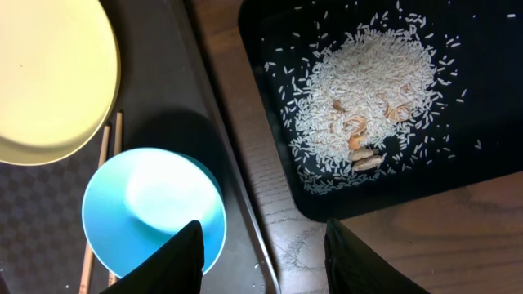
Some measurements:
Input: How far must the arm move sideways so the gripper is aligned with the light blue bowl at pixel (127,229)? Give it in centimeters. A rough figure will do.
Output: 12 centimeters left
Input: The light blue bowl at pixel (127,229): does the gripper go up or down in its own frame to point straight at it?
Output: down
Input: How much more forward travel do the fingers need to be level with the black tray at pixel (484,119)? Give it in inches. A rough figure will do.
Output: 6 inches
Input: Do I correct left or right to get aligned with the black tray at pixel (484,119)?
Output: right
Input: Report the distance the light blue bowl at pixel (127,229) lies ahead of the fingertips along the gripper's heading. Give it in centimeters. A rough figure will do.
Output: 12 centimeters
